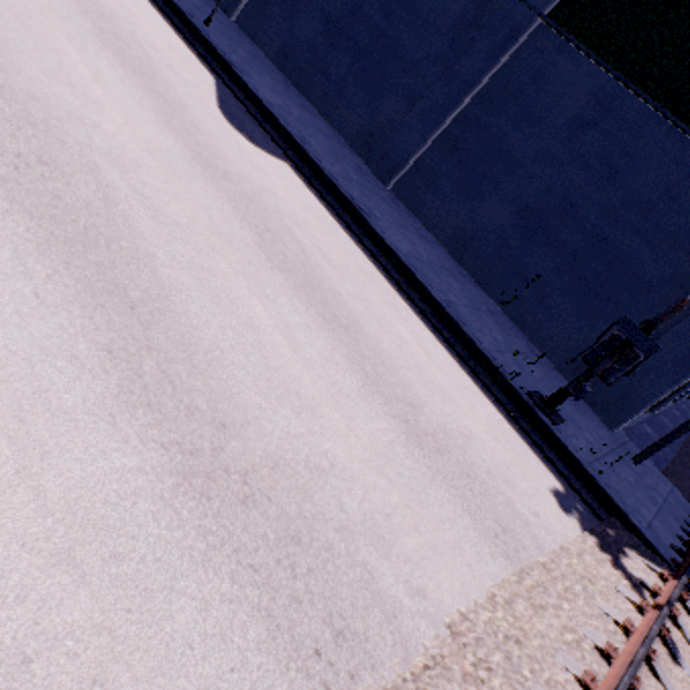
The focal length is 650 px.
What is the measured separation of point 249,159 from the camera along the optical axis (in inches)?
445

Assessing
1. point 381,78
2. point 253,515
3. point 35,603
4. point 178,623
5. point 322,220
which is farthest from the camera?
point 381,78

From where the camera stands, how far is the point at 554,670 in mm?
5827

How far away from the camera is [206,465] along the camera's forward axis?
180 inches

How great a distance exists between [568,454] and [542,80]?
30.3ft

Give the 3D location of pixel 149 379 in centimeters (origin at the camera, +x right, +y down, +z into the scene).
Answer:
(-151, 27, 481)

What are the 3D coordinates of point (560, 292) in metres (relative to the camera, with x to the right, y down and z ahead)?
(4.68, -1.14, 15.64)

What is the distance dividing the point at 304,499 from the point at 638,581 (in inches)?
232

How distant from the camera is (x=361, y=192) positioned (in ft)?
48.3

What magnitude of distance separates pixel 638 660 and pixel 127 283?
595 centimetres

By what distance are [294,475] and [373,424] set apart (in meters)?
1.97

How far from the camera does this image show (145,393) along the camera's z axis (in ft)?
15.2

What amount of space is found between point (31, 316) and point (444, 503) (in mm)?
4580

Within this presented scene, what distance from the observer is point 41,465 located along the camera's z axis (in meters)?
3.49

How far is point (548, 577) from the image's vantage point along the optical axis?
292 inches

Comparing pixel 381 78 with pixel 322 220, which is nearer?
pixel 322 220

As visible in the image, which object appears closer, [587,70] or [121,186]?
[121,186]

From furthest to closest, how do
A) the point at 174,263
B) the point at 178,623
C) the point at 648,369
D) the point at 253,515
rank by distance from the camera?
the point at 648,369 > the point at 174,263 > the point at 253,515 > the point at 178,623

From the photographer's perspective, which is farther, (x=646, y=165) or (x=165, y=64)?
(x=646, y=165)

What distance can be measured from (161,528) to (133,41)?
1052 cm

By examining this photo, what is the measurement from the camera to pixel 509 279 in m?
16.2

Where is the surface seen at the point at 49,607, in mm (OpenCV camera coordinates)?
(-1437, 1278, 2925)

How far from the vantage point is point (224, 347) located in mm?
6009
